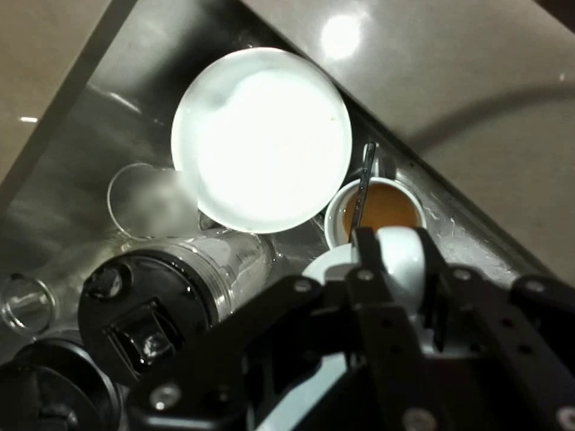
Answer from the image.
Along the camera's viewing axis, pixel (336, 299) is 125 mm out.
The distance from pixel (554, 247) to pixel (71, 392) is 325 mm.
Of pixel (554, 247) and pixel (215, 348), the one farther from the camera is pixel (554, 247).
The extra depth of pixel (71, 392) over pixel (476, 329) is 219 mm.
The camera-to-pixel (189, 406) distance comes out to 82 mm.
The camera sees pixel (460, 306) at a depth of 108 mm.
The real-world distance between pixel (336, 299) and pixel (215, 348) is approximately 40 mm.
